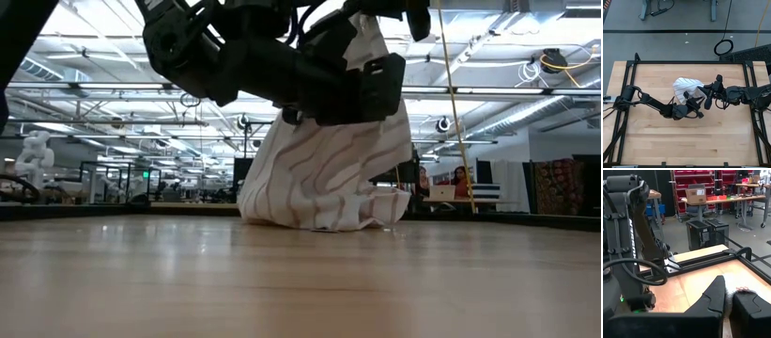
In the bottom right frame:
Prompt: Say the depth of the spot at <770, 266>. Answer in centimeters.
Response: 200.2 cm.

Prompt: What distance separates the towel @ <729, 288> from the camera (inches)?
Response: 3.3 in.

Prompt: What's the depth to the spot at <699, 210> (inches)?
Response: 123.9 in.

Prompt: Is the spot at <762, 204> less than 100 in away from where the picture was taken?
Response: No.

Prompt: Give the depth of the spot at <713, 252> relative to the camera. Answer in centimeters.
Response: 77.6 cm.

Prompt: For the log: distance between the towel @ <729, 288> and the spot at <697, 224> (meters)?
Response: 2.391 m.

